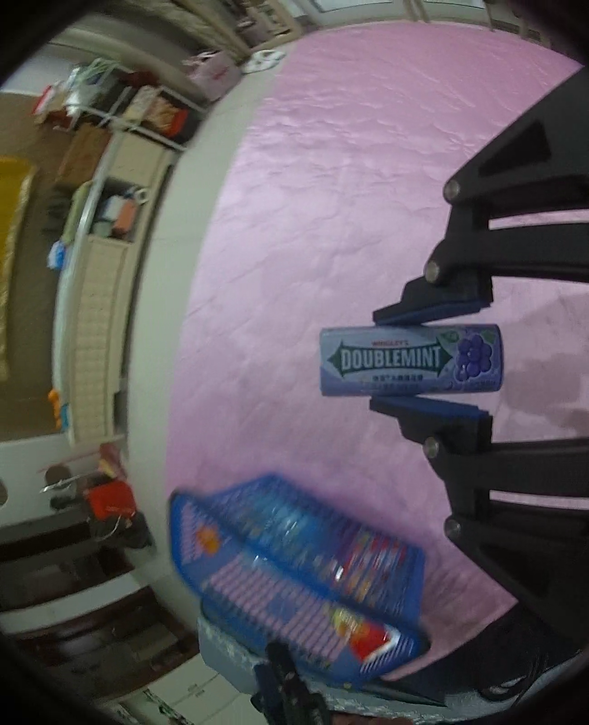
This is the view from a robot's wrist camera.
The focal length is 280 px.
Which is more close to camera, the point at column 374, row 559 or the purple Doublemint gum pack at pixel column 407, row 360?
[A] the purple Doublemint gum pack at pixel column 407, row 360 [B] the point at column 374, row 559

[A]

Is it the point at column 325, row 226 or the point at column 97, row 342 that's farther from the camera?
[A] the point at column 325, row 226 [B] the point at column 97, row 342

[B]

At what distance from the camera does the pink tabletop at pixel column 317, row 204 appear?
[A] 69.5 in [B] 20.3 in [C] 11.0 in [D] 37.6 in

[C]

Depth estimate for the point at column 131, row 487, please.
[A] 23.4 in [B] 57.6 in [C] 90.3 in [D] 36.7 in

[B]

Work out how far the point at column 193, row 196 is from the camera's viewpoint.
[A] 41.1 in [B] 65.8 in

[A]

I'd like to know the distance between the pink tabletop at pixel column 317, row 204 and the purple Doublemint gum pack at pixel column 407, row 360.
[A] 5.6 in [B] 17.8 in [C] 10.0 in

[C]

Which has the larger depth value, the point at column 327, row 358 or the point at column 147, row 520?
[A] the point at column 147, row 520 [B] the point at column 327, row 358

[A]

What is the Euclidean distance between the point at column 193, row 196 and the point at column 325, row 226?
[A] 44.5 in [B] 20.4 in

[A]

